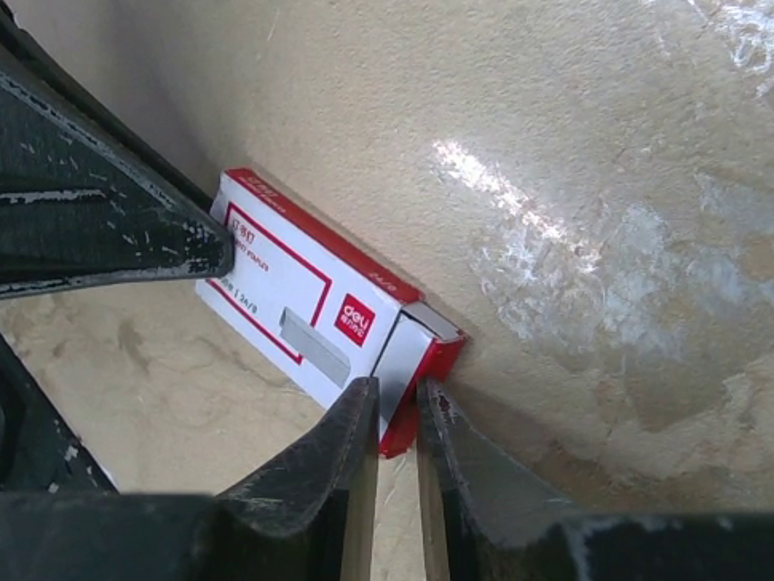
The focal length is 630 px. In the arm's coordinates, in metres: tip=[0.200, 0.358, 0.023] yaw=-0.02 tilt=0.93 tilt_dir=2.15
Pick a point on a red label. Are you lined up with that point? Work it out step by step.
Red label: pixel (353, 321)
Where the gripper would land, going straight down: (394, 391)
Error right in the image ≈ -0.011 m
Error up in the image ≈ 0.016 m
Image right, in the arm's axes = (cos(yaw), sin(yaw)) = (cos(-0.02), sin(-0.02)) = (1.000, -0.020)
Image up, in the arm's axes = (-sin(yaw), cos(yaw)) = (0.020, 1.000)
Move = error right × image right + error up × image up = -0.011 × (1.000, -0.020) + 0.016 × (0.020, 1.000) = (-0.011, 0.016) m
Target = tip + move = (0.200, 0.358) + (-0.011, 0.016) = (0.189, 0.374) m
Distance to move = √((-0.011)² + 0.016²) = 0.019 m
Lined up (within 0.02 m)? 0.019 < 0.02, so yes
